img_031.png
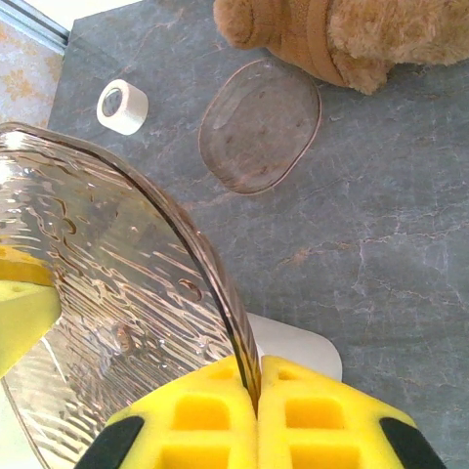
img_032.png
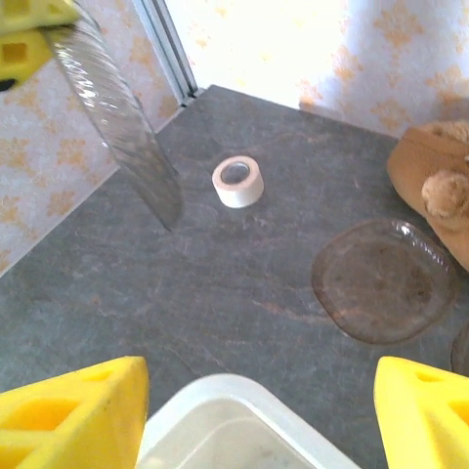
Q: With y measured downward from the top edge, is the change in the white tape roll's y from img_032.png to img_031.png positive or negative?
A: negative
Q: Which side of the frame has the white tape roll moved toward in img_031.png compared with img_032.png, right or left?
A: left
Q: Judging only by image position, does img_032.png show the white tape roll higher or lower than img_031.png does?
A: lower
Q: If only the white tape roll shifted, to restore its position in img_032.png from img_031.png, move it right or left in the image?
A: right
